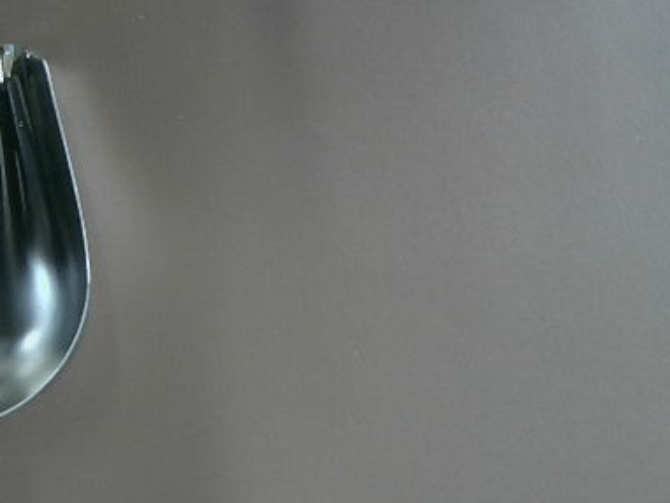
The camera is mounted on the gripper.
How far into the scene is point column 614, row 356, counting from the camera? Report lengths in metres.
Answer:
0.338 metres from the camera.
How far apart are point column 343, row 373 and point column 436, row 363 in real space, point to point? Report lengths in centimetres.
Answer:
approx 3.8 centimetres
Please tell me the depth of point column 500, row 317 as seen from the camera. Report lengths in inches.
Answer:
The depth is 13.2 inches.
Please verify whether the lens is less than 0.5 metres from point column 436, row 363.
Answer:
Yes.
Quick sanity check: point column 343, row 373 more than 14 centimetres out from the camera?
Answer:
Yes.
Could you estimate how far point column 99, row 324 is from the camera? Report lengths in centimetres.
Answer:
The depth is 32.6 centimetres.
